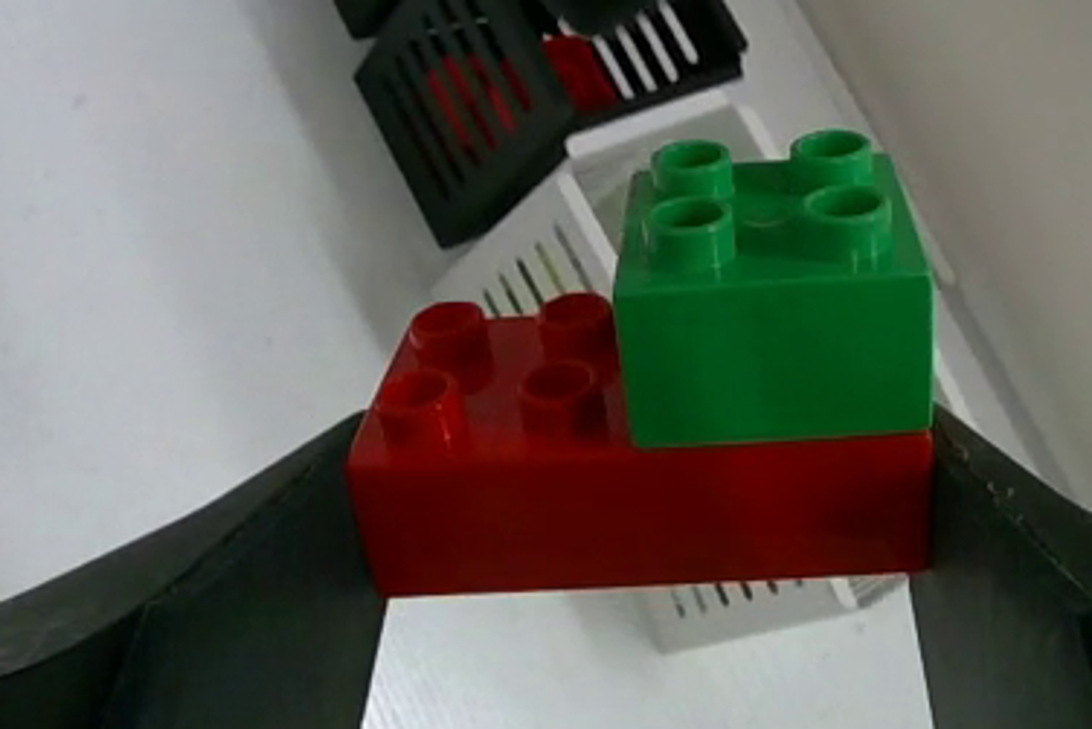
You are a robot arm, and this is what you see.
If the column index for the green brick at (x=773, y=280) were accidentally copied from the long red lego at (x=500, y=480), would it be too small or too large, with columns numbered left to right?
Too small.
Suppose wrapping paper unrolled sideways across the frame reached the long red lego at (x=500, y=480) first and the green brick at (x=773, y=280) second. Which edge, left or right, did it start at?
Left.
